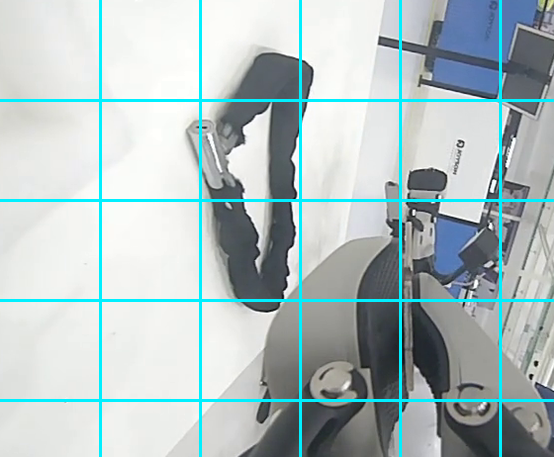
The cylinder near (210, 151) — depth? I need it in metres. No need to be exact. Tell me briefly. About 0.36 m.
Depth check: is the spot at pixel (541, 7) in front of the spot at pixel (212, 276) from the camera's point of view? no
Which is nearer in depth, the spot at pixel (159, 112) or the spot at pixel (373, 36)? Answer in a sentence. The spot at pixel (159, 112) is nearer the lens.
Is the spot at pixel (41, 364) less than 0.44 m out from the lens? yes
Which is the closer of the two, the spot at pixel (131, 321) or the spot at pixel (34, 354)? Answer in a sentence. The spot at pixel (34, 354) is in front.
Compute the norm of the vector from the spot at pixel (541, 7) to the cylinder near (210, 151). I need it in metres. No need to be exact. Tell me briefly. Straight line: 4.24 m.
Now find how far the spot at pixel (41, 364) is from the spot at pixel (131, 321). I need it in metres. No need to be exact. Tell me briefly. Looks like 0.07 m.
